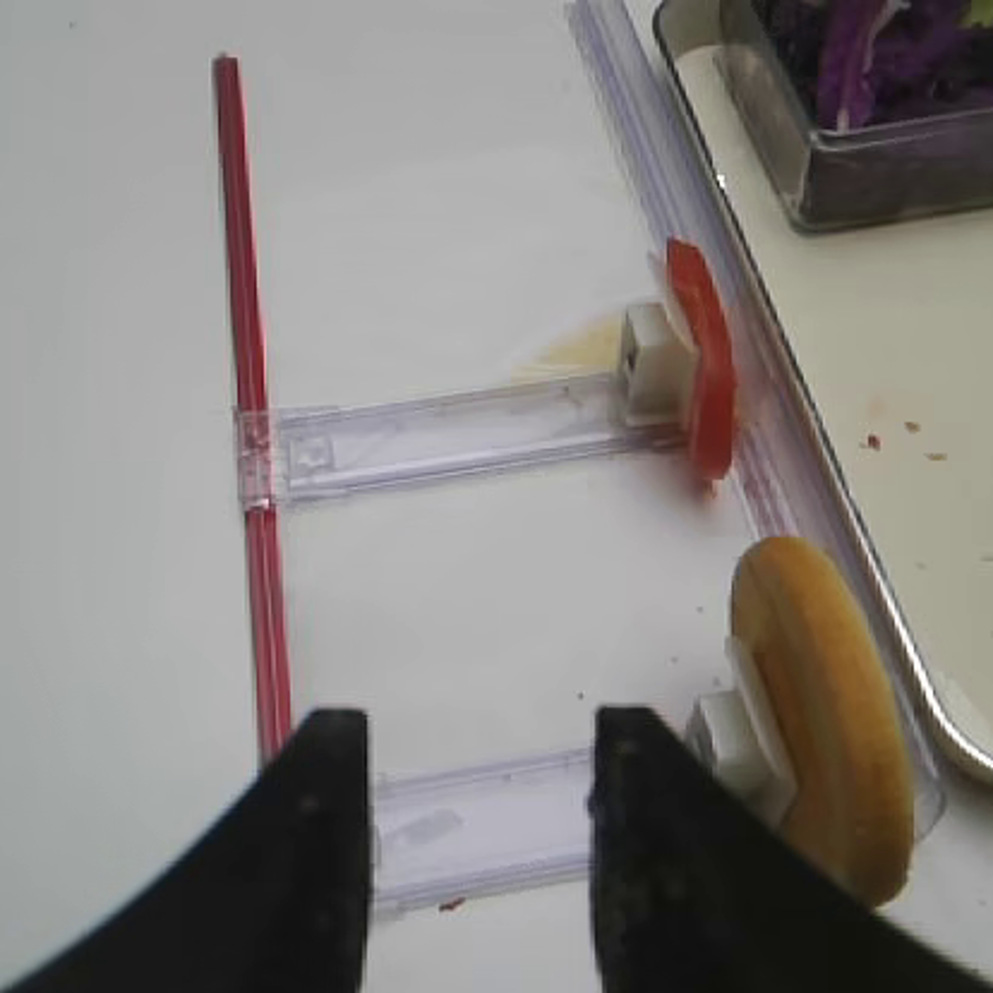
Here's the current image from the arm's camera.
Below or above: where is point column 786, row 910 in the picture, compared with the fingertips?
below

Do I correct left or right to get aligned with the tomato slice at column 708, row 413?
right

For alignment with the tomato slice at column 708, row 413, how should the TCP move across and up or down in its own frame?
right by 73 mm and down by 30 mm

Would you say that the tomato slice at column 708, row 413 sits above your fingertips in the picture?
yes

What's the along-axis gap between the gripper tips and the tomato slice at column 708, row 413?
243 mm

